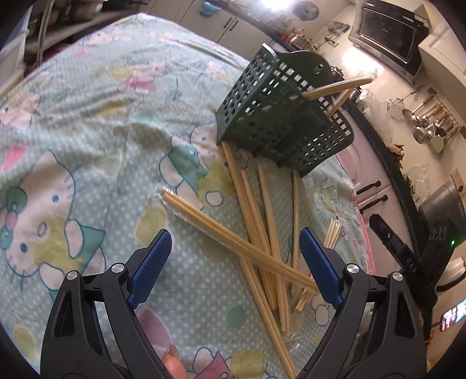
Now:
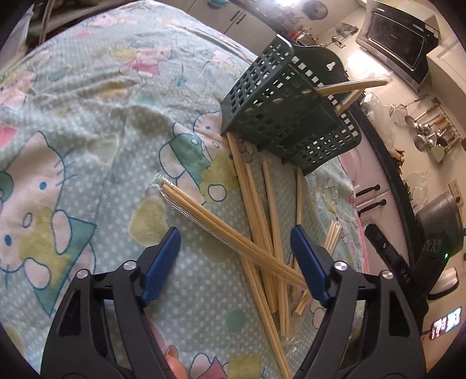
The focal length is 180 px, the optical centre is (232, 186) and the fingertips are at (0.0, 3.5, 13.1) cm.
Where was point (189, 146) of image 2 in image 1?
[187, 157]
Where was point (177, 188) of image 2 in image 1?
[177, 195]
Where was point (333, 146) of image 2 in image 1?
[327, 147]
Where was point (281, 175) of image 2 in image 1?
[277, 179]
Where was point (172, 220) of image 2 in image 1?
[174, 225]
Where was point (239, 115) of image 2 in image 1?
[232, 124]
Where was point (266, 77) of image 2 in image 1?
[254, 86]
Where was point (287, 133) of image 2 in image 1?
[280, 138]
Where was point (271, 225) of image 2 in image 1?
[268, 226]
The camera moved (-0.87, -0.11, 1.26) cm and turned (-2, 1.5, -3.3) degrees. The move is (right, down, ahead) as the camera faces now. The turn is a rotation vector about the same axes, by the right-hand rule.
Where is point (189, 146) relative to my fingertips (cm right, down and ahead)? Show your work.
Same point in image 1: (187, 157)
Lens distortion: small
Without the rotation = (187, 157) rotated by (2, -1.5, 3.3) degrees = (184, 148)
Parallax in x = 184 − 189 = -5 px, too small to triangulate
Depth by eye ≈ 15.8 cm
Right of the camera ≈ -3.9 cm
Down from the camera ≈ -3.6 cm
From the fingertips = (right, down, depth) − fingertips = (-3.9, -3.6, 15.8) − (0.0, 3.5, 13.1) = (-3.9, -7.1, 2.7) cm
Would the fingertips close on that exact spot? no
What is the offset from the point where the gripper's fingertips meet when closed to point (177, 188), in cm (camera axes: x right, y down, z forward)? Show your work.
Same point in image 1: (177, 195)
Lens distortion: small
Without the rotation = (177, 195) rotated by (2, -1.5, 3.3) degrees = (172, 185)
Parallax in x = 172 − 177 = -5 px, too small to triangulate
Depth by eye ≈ 13.2 cm
Right of the camera = (x − centre x) × depth ÷ focal length = (177 − 232) × 13.2 ÷ 180 = -4.0 cm
Down from the camera = (y − centre y) × depth ÷ focal length = (188 − 186) × 13.2 ÷ 180 = 0.1 cm
From the fingertips = (right, down, depth) − fingertips = (-4.0, 0.1, 13.2) − (0.0, 3.5, 13.1) = (-4.0, -3.4, 0.1) cm
Would the fingertips close on that exact spot? no
